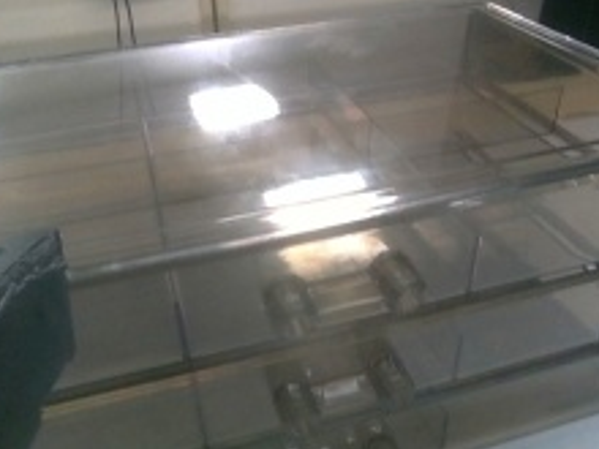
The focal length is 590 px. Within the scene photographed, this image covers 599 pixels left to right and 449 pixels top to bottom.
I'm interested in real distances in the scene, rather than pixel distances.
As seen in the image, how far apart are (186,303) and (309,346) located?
34mm

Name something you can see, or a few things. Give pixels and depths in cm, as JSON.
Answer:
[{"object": "box", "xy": [273, 161], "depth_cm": 26.4}]

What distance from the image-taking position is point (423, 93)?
26.8cm

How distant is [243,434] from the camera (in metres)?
0.154

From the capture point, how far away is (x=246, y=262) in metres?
0.124

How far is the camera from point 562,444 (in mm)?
197

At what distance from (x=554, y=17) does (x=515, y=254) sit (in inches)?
56.68

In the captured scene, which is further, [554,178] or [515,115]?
[515,115]

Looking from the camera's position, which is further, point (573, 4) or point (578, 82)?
point (573, 4)

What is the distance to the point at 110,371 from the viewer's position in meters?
0.130

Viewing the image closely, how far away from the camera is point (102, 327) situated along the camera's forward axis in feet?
0.403

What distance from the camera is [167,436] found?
14.7 centimetres

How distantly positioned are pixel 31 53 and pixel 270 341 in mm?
1312

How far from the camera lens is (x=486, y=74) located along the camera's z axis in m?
0.254

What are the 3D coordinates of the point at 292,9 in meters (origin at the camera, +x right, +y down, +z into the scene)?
(-0.017, -0.508, 1.386)

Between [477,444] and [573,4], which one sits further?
[573,4]

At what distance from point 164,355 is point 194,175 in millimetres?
136

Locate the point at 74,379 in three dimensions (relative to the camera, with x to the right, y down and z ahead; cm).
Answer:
(-4.9, 3.4, 12.8)
